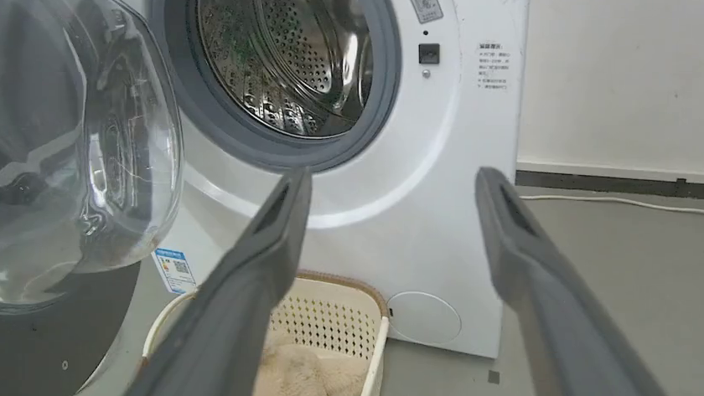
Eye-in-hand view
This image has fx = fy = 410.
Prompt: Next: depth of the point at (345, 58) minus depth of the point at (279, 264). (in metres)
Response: 0.75 meters

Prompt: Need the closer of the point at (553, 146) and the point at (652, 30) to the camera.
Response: The point at (652, 30)

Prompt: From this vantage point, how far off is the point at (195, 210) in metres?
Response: 0.66 meters

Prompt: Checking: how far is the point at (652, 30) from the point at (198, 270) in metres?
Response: 0.98 meters

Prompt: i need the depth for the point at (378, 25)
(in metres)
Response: 0.42 meters

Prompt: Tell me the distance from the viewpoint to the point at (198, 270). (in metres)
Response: 0.75 meters

